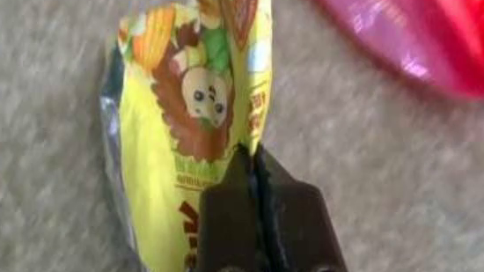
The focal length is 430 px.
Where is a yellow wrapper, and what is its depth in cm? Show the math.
Pixel: (187, 83)
Edges: (101, 103), (263, 126)
Size in pixels = sqrt((263 - 101)**2 + (126 - 103)**2) = 164 px
Real size ~ 5.7 cm
Depth = focal length * real size / size in pixels = 430 * 5.7 / 164 = 14.9 cm
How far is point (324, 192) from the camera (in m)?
0.161
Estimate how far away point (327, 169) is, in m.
0.165
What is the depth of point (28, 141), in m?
0.150
